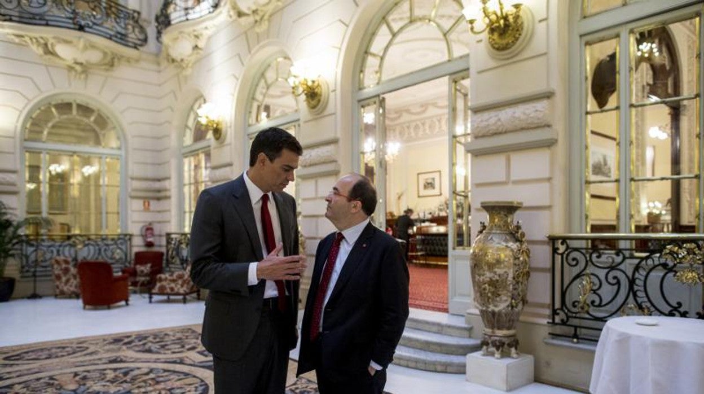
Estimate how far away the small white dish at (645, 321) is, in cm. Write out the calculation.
Edge pixels: (635, 320), (658, 321)
Real span ≈ 12.2 cm
Span in the image = √((658 - 635)² + (321 - 320)²) = 23 px
Focal length ≈ 530 px
Depth = focal length · real span / span in the image = 530 · 12.2 / 23 = 281.1 cm
